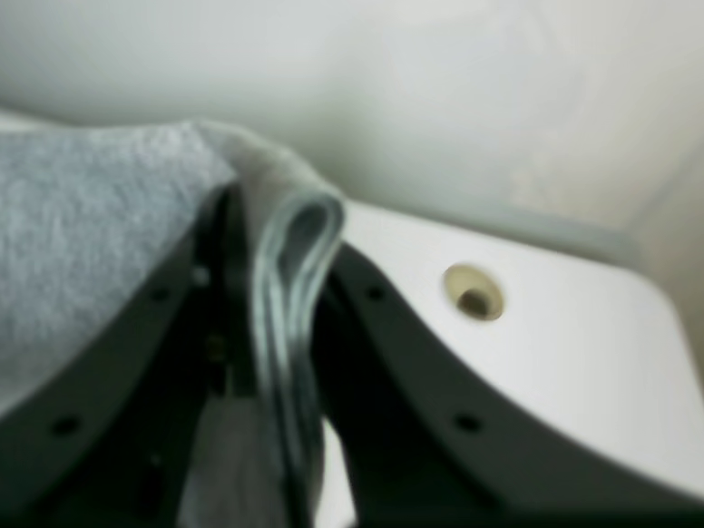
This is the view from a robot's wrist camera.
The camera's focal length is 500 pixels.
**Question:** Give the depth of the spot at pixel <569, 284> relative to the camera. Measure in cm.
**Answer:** 57.8

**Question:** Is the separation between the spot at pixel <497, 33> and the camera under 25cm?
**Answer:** no

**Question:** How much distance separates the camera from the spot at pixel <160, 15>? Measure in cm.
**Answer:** 46.2

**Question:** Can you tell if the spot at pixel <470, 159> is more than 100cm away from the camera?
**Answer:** no

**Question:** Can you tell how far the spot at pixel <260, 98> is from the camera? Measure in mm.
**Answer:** 532

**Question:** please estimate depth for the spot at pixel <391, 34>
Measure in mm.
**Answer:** 484

